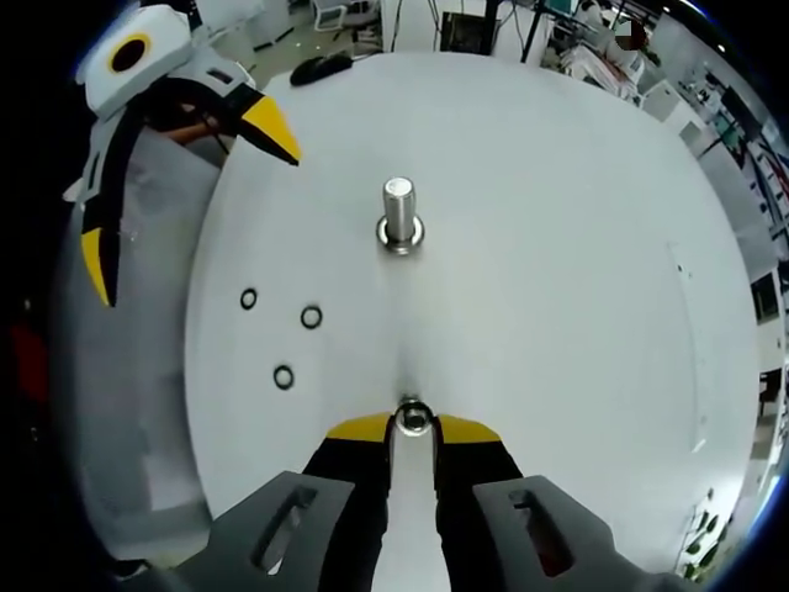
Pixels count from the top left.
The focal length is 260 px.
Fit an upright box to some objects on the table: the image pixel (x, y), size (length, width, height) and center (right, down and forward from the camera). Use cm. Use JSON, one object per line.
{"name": "silver metal bolt", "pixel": [400, 231], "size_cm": [3.4, 2.4, 6.5], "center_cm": [0.3, -4.9, 17.3]}

